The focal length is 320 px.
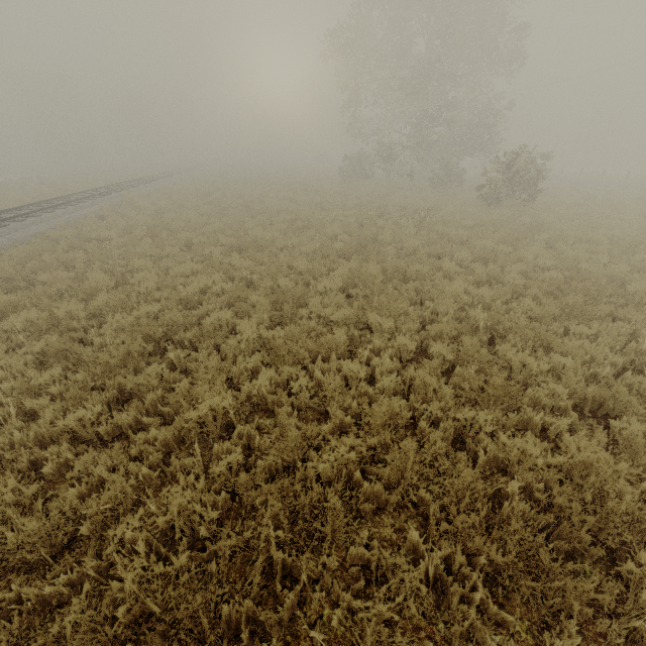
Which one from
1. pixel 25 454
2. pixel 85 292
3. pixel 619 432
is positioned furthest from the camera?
pixel 85 292

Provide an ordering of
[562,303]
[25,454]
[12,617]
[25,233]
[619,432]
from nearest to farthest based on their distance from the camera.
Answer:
[12,617]
[25,454]
[619,432]
[562,303]
[25,233]

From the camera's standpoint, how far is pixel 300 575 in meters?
2.97

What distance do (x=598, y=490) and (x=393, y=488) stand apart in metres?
2.09

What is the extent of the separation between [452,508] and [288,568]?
1.64 metres

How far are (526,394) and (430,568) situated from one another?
3.20 m

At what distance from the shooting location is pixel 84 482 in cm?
359

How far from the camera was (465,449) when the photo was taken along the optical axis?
4.28 m

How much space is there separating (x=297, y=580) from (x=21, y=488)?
2.90m

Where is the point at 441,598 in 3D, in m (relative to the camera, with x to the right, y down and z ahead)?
(1.04, 2.42, 2.85)

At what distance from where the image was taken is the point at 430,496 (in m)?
3.71

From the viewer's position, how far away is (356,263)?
30.7 ft

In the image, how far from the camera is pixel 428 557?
297 cm

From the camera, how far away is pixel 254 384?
5.04 meters

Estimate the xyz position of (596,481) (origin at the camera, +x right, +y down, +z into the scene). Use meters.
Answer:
(2.90, 1.69, 3.43)

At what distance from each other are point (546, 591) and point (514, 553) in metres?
0.61

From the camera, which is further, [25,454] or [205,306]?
[205,306]

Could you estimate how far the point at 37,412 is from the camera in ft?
16.0

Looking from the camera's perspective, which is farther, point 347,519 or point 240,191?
point 240,191

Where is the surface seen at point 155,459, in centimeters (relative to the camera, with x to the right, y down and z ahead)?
(-201, 165, 389)
